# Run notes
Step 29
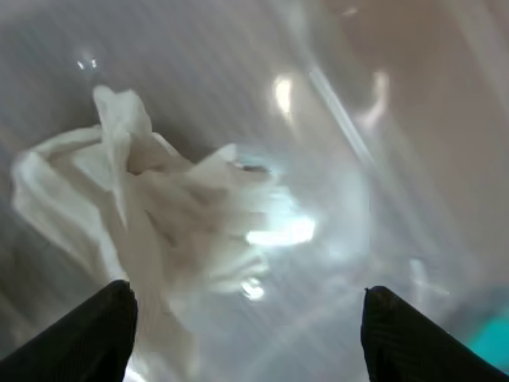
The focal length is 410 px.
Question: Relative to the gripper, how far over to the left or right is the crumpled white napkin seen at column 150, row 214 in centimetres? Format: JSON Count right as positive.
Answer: {"right_cm": -4.0}

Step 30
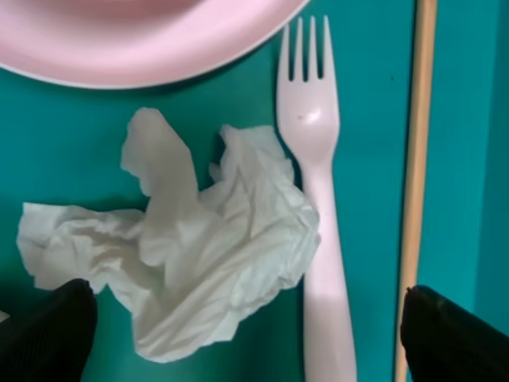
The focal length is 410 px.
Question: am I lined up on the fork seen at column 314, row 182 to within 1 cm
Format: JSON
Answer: {"result": false}

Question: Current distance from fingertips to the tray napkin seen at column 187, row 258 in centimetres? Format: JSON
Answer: {"result_cm": 3.9}

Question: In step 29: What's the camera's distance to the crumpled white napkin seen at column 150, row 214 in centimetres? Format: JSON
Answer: {"result_cm": 16.5}

